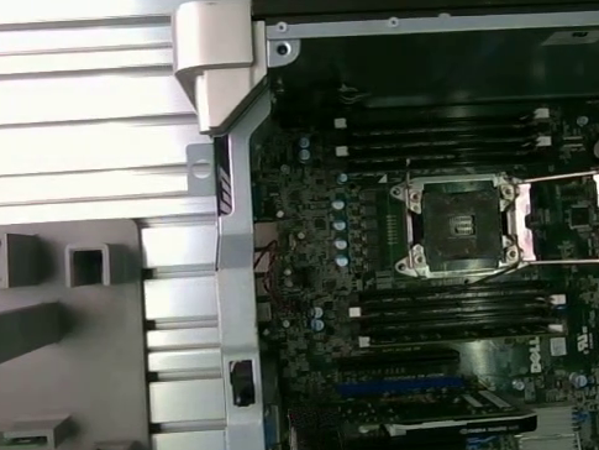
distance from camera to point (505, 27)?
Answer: approx. 22.3 centimeters
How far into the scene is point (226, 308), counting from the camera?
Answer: approx. 20.9 centimeters
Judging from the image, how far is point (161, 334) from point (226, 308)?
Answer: approx. 18.7 centimeters
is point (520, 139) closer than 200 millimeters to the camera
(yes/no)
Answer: no
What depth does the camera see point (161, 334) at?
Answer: approx. 37.3 centimeters
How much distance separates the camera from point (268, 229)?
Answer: approx. 33.2 centimeters
